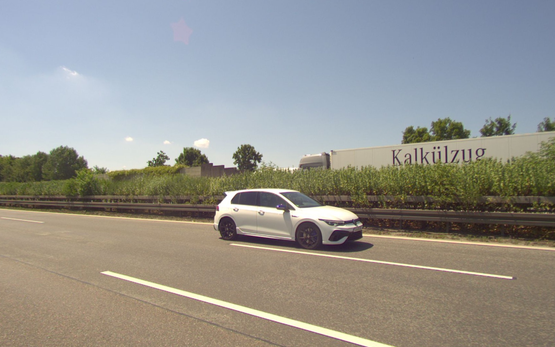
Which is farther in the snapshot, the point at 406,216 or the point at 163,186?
the point at 163,186

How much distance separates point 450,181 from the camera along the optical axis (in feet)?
34.4

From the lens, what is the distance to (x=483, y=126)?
29474mm

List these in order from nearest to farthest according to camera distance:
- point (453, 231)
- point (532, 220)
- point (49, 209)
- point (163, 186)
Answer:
1. point (532, 220)
2. point (453, 231)
3. point (163, 186)
4. point (49, 209)

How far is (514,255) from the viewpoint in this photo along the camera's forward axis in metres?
7.05

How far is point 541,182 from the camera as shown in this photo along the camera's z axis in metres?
9.75

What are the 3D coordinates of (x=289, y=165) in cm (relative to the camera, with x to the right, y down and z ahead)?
(47, -32, 1494)

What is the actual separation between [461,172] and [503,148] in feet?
37.0

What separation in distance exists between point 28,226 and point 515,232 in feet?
57.1

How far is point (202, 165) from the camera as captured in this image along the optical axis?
168 ft

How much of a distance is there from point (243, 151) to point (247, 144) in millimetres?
1196

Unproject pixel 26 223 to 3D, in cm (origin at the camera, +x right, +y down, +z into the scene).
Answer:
(-1172, 227, 1500)

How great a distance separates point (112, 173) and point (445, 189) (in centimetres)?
5634

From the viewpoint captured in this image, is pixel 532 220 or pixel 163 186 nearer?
pixel 532 220

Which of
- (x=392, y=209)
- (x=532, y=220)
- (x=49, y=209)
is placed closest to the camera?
(x=532, y=220)

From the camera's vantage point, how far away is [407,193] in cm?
1078

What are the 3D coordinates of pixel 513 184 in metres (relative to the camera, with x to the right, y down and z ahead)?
(6.28, 0.31, 9.62)

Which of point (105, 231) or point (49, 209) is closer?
point (105, 231)

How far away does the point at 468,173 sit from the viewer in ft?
33.6

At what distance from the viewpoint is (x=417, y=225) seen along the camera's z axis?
11163 millimetres

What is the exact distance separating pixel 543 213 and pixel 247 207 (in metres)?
7.56

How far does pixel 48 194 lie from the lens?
82.4ft

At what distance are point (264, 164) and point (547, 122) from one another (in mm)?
23319
